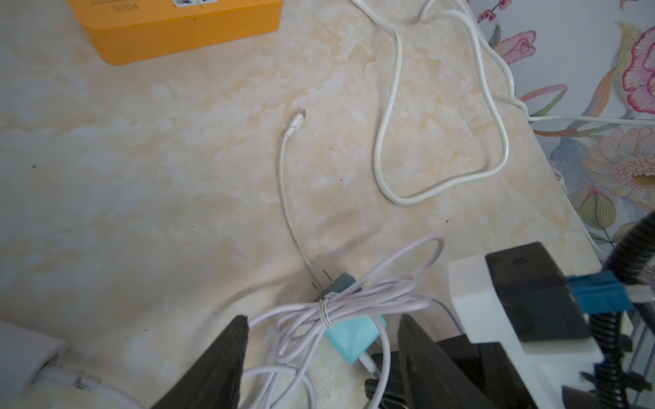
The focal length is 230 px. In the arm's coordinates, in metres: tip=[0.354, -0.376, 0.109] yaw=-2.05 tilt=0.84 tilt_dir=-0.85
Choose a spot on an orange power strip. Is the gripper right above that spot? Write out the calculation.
Orange power strip: at (135, 30)
Spot straight below the gripper: (281, 304)
Gap right in the picture ≈ -0.119 m
Gap up in the picture ≈ 0.177 m
Picture right, in the arm's axes = (cos(yaw), sin(yaw)) = (cos(-2.05), sin(-2.05)) = (-0.461, -0.887)
Picture up, in the arm's axes = (-sin(yaw), cos(yaw)) = (0.887, -0.461)
Move = gap right × picture right + gap up × picture up = -0.119 × (-0.461, -0.887) + 0.177 × (0.887, -0.461) = (0.212, 0.024) m
Goal = tip + move = (0.354, -0.376) + (0.212, 0.024) = (0.566, -0.352) m
Distance to move = √(0.212² + 0.024²) = 0.213 m
Lined up (within 0.02 m)? 0.213 ≥ 0.02, so no
